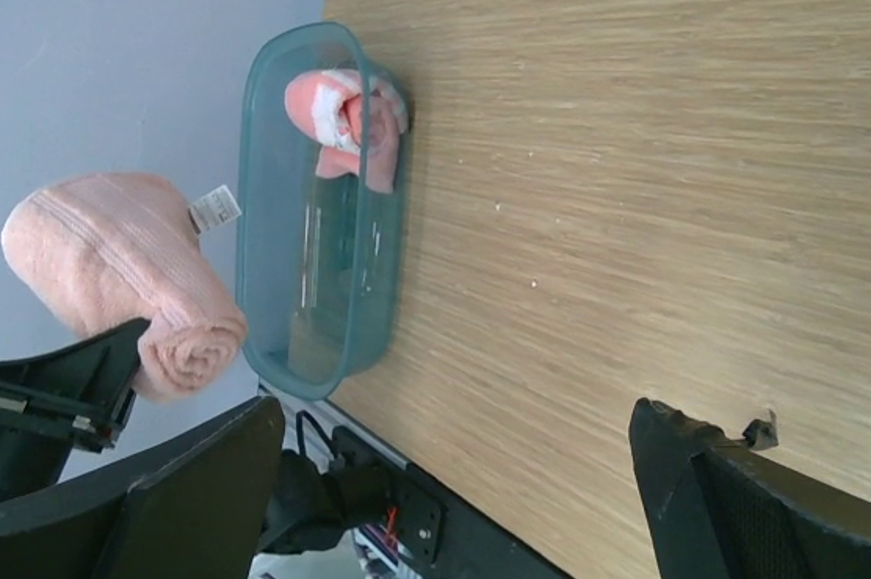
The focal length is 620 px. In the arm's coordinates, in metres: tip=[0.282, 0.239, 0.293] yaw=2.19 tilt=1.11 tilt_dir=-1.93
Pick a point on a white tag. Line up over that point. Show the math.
White tag: at (216, 208)
Going straight down, the gripper lands at: (834, 356)
Gap right in the image ≈ -0.368 m
Gap up in the image ≈ 0.100 m
Image right, in the arm's axes = (cos(yaw), sin(yaw)) = (cos(2.19), sin(2.19)) = (-0.580, 0.814)
Image up, in the arm's axes = (-sin(yaw), cos(yaw)) = (-0.814, -0.580)
Move = gap right × image right + gap up × image up = -0.368 × (-0.580, 0.814) + 0.100 × (-0.814, -0.580) = (0.132, -0.358) m
New position = tip + move = (0.282, 0.239) + (0.132, -0.358) = (0.414, -0.119) m
Distance to move = √(0.132² + (-0.358)²) = 0.382 m
Lined up to begin with (within 0.02 m)? 0.382 ≥ 0.02, so no
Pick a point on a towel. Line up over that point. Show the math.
Towel: at (102, 246)
Going straight down, the gripper lands at: (834, 356)
Gap right in the image ≈ -0.391 m
Gap up in the image ≈ 0.067 m
Image right, in the arm's axes = (cos(yaw), sin(yaw)) = (cos(2.19), sin(2.19)) = (-0.580, 0.814)
Image up, in the arm's axes = (-sin(yaw), cos(yaw)) = (-0.814, -0.580)
Move = gap right × image right + gap up × image up = -0.391 × (-0.580, 0.814) + 0.067 × (-0.814, -0.580) = (0.172, -0.357) m
New position = tip + move = (0.282, 0.239) + (0.172, -0.357) = (0.454, -0.118) m
Distance to move = √(0.172² + (-0.357)²) = 0.396 m
Lined up to begin with (within 0.02 m)? 0.396 ≥ 0.02, so no
